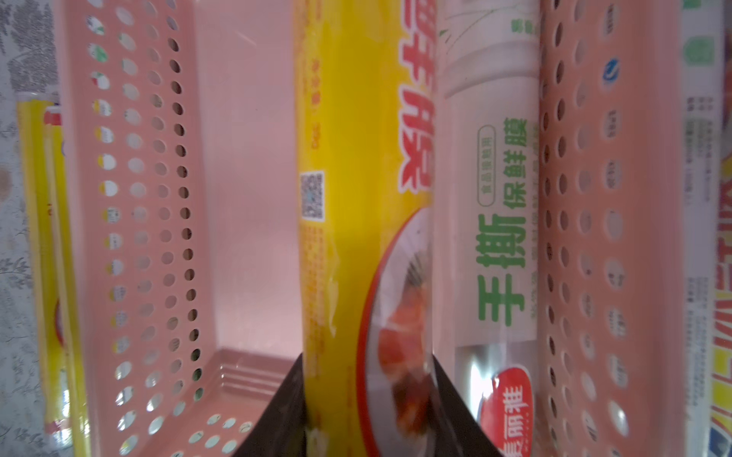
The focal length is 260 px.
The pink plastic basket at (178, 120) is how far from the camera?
Looks like 20.2 cm.
